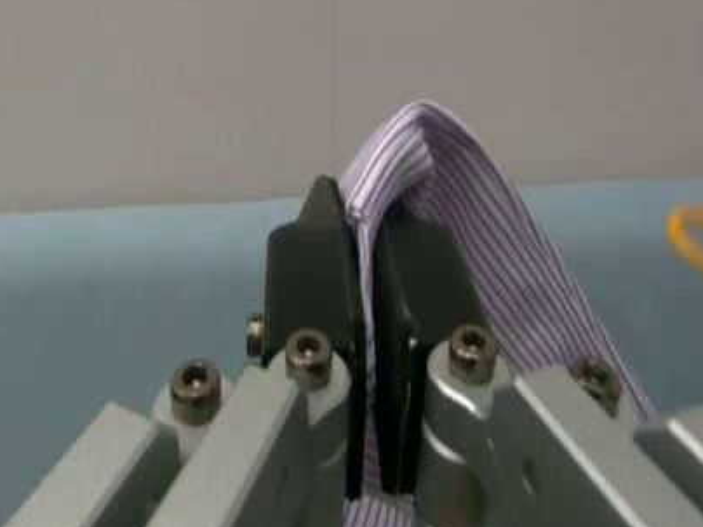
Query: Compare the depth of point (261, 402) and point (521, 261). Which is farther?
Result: Point (521, 261)
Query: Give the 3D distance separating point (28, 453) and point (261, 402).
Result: Around 58 cm
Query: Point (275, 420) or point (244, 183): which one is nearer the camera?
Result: Point (275, 420)
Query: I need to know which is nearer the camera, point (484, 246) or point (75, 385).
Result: Point (484, 246)
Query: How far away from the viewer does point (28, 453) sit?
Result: Around 55 cm
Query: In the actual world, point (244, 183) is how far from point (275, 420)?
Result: Around 58 cm
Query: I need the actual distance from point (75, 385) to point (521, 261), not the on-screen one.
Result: Around 50 cm
